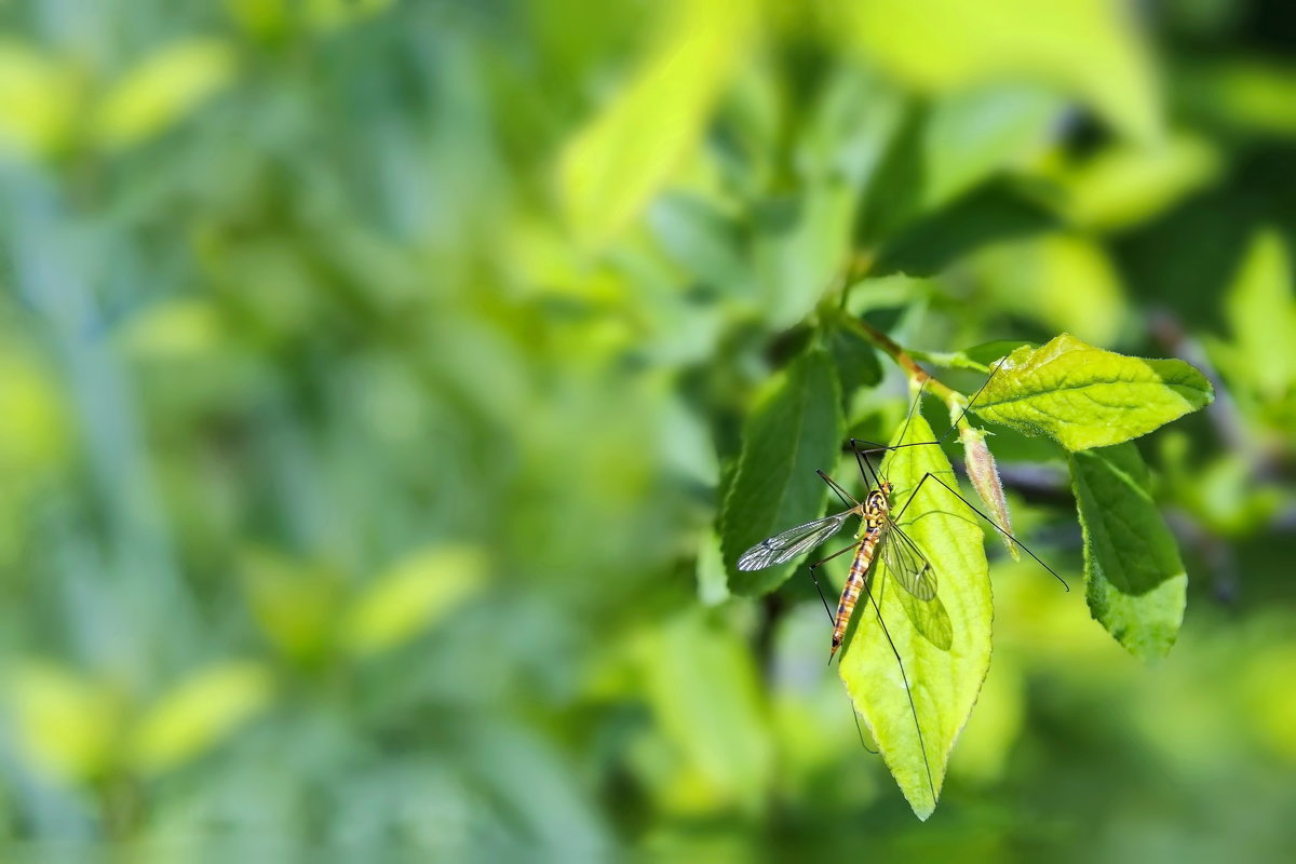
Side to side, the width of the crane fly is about 26 millimeters.
